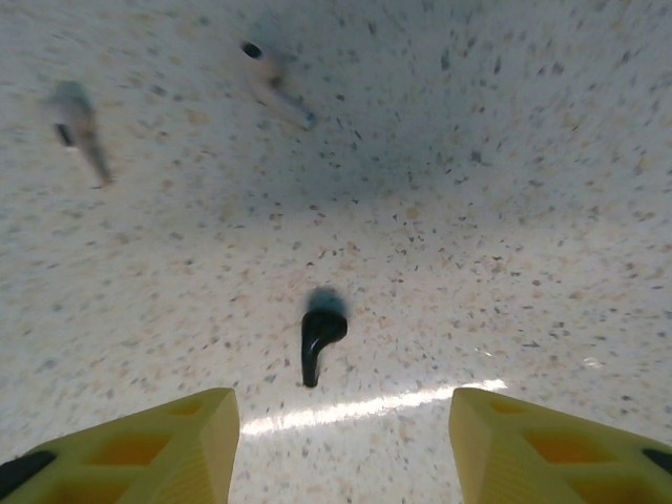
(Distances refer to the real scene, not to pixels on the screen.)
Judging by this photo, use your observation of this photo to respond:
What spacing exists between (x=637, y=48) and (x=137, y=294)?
0.622 feet

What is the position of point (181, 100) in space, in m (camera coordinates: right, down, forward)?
(-0.055, -0.055, 0.143)

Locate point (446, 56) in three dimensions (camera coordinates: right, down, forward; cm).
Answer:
(3.4, -6.3, 12.9)

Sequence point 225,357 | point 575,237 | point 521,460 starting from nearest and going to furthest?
point 521,460 < point 575,237 < point 225,357

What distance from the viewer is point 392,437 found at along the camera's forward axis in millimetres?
158

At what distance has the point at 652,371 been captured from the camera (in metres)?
0.140

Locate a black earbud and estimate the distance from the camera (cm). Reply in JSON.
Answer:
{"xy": [318, 338], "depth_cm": 14.3}

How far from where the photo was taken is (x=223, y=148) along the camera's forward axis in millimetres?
145

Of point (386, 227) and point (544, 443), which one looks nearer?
point (544, 443)

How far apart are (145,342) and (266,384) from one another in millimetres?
52

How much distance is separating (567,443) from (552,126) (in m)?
0.098

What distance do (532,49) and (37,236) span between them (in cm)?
19.2

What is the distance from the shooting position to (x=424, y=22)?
12.8cm

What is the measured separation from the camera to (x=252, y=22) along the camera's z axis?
0.442ft

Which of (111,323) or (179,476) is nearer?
(179,476)

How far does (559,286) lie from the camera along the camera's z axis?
13.8cm

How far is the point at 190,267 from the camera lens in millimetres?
156

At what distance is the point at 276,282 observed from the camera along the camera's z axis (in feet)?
0.499
